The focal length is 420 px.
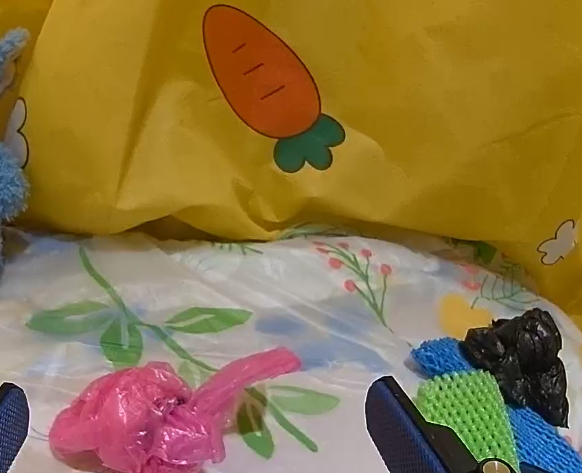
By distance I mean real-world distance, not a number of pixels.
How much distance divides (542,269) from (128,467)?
47.2cm

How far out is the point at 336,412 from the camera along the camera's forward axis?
23.2cm

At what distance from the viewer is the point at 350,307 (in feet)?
1.08

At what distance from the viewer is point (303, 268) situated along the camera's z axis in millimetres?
338

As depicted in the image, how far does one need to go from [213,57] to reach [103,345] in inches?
9.21

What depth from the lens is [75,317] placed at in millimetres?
228

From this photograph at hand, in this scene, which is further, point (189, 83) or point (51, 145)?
point (189, 83)

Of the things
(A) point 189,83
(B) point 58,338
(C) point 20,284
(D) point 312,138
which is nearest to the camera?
(B) point 58,338

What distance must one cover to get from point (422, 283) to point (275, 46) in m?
0.25

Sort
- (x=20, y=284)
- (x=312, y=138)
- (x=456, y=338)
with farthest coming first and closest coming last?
(x=312, y=138) > (x=456, y=338) > (x=20, y=284)

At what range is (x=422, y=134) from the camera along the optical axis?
0.34 meters

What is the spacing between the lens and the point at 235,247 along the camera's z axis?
335 mm

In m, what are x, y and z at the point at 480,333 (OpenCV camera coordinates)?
(0.159, 0.074, 0.312)

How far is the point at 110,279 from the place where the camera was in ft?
0.88

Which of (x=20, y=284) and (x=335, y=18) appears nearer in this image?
(x=20, y=284)

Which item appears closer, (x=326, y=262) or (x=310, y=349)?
(x=310, y=349)

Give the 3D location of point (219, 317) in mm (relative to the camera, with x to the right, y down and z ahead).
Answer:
(-47, 53, 270)

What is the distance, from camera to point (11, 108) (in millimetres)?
247

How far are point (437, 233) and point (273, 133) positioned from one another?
7.63 inches

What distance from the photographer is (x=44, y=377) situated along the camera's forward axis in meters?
0.18

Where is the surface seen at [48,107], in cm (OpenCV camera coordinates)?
(-15.5, -9.0, 23.4)

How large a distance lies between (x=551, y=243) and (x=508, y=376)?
20.1 centimetres

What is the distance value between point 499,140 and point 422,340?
0.596 ft
